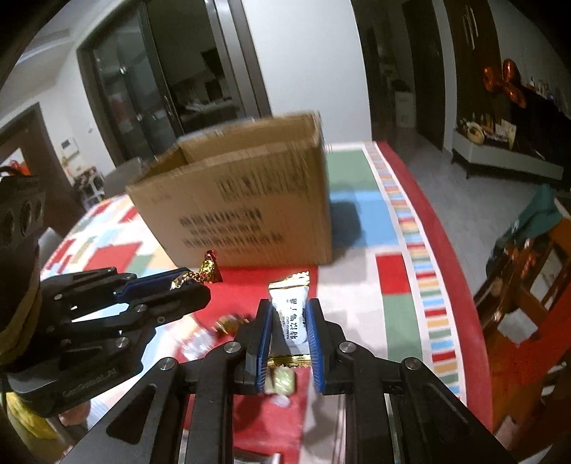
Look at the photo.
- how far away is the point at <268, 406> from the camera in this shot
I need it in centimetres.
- ~16.0 cm
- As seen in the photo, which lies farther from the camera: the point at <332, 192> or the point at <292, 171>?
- the point at <332, 192>
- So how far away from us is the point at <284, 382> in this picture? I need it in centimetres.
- ~16.8 cm
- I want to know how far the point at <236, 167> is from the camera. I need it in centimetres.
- ~17.8 cm
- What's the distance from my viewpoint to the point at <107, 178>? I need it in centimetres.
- ~80.2 cm
